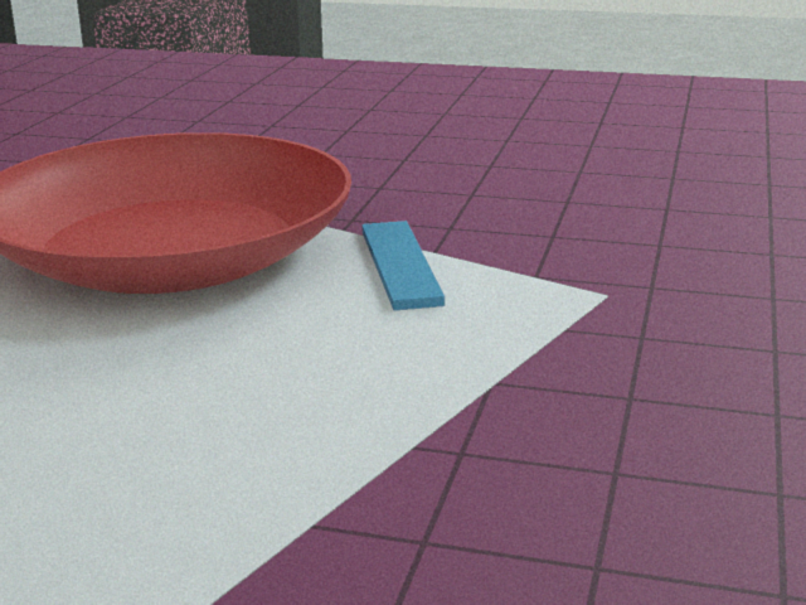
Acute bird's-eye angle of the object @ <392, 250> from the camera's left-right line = 80°
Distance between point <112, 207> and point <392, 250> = 131 millimetres
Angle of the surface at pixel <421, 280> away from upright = 90°
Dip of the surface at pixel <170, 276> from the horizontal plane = 45°
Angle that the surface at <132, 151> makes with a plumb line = 32°
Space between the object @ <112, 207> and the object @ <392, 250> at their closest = 15 millimetres
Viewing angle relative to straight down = 66°
